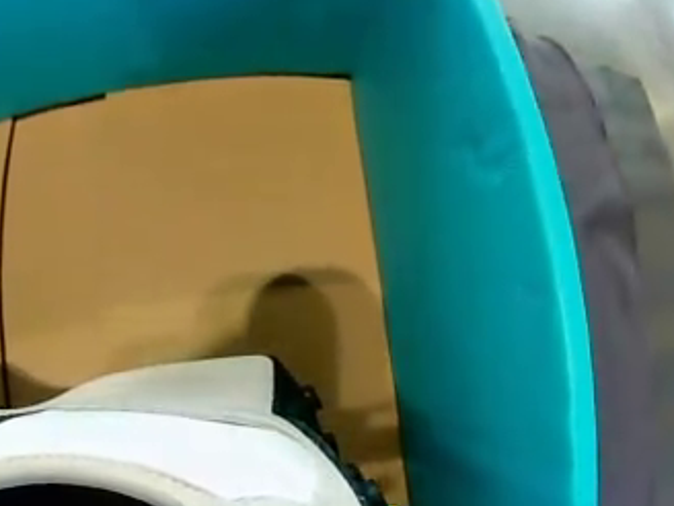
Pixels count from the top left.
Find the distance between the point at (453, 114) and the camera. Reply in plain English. Estimated at 13.7 centimeters.
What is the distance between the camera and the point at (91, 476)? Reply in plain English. Its depth is about 6.3 centimeters.
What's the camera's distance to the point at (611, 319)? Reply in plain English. Looks like 25.8 centimeters.
